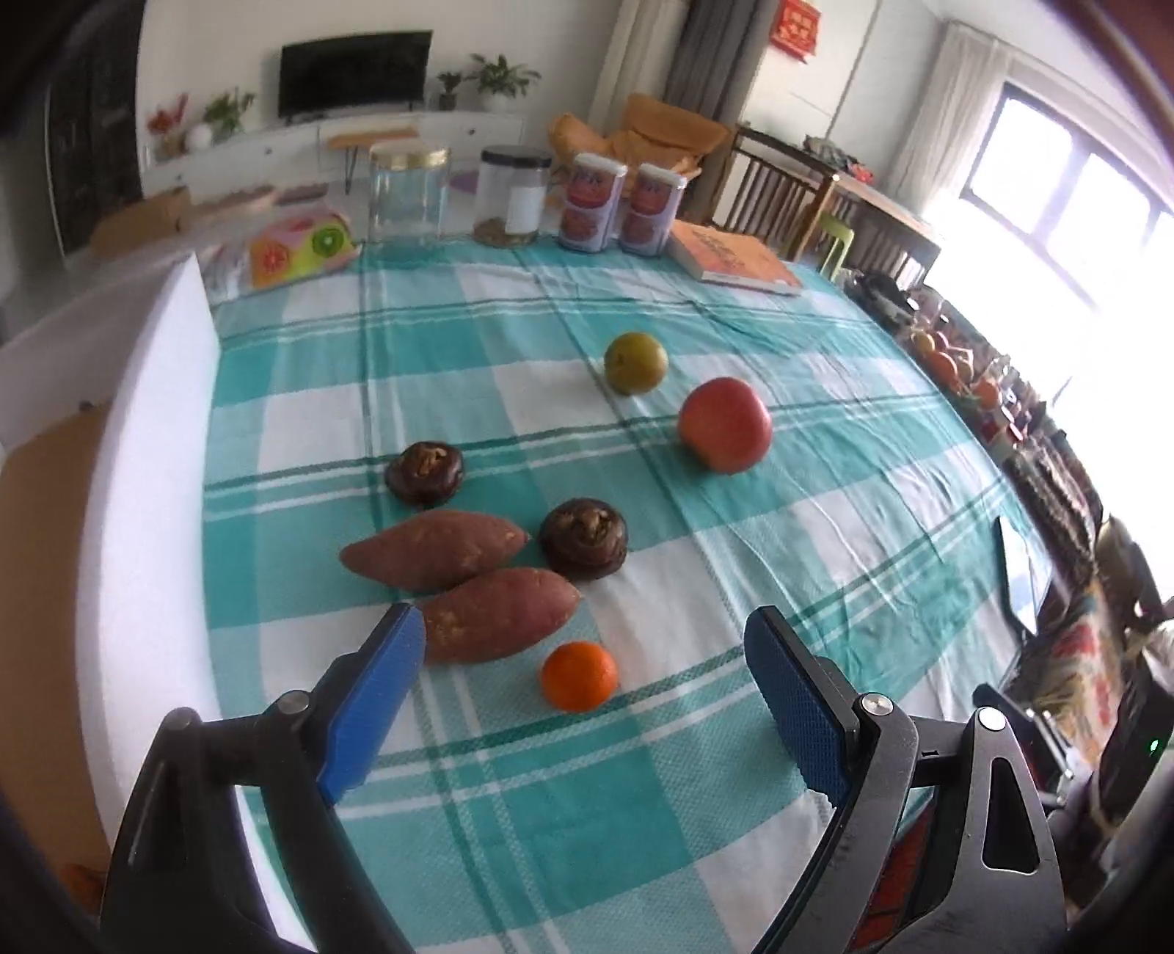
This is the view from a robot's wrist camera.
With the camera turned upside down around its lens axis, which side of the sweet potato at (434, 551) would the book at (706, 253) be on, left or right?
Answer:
Left
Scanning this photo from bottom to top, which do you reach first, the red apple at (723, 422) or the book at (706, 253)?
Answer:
The red apple
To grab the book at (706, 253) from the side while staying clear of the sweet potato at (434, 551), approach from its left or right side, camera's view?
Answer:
Right
